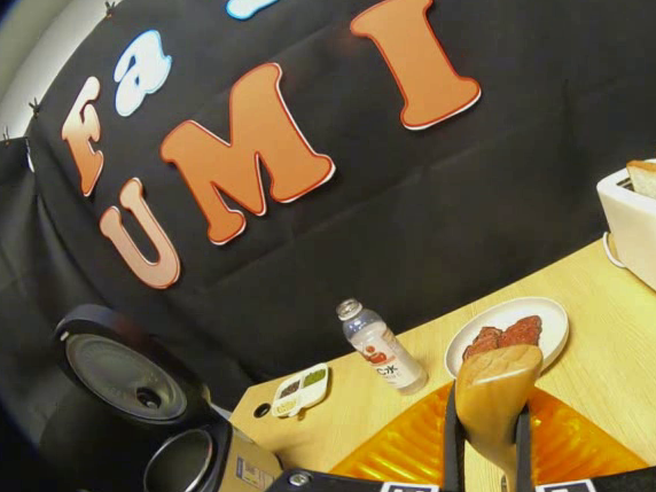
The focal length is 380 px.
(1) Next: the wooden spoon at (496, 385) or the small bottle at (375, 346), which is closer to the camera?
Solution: Pretty sure it's the wooden spoon.
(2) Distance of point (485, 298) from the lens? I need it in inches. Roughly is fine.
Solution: About 26 inches.
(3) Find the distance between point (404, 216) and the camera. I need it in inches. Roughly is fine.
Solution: Close to 27 inches.
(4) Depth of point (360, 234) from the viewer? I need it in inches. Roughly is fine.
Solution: About 28 inches.
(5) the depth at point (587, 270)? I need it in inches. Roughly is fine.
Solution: Looks like 20 inches.
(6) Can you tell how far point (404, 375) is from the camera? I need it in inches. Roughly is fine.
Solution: Its depth is about 20 inches.
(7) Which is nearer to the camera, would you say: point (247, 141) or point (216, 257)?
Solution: It looks like point (247, 141) is nearer.
